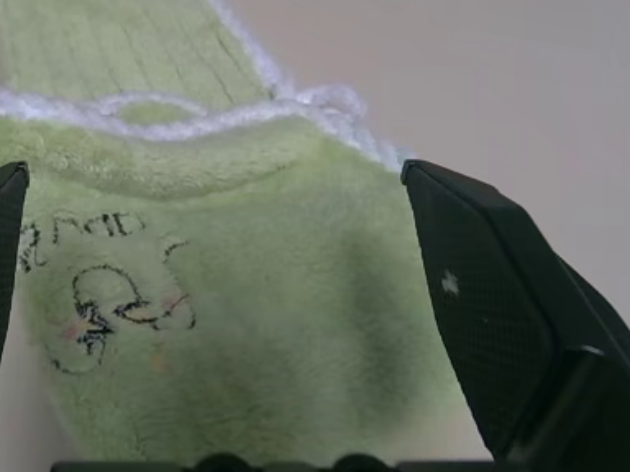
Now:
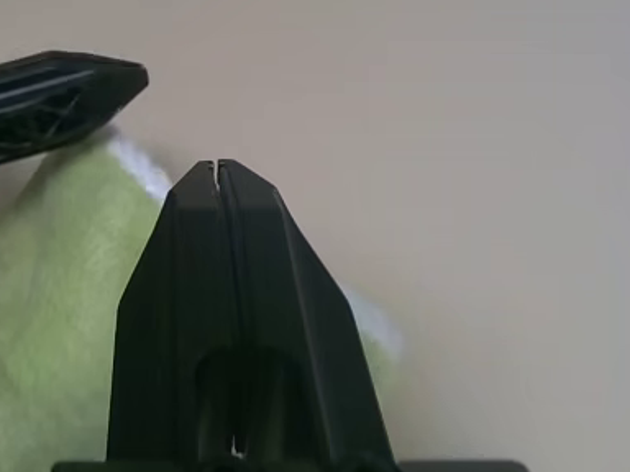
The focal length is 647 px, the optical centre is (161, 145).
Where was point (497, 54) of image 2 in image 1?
out of view
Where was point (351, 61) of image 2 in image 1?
out of view
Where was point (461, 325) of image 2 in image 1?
[265, 34]
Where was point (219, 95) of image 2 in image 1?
out of view
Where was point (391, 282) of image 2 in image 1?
[237, 3]
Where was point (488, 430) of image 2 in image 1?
[244, 82]
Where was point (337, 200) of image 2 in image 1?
out of view
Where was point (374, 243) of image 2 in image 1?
out of view
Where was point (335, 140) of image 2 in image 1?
out of view
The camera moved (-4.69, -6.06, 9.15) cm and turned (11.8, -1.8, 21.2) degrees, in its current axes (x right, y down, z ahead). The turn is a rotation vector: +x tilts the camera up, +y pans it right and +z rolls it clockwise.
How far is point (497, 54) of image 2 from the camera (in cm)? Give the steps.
Same point in image 1: out of view, so can't triangulate
Estimated depth ≈ 29.2 cm
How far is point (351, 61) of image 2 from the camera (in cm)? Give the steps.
Same point in image 1: out of view, so can't triangulate
Estimated depth ≈ 32.5 cm
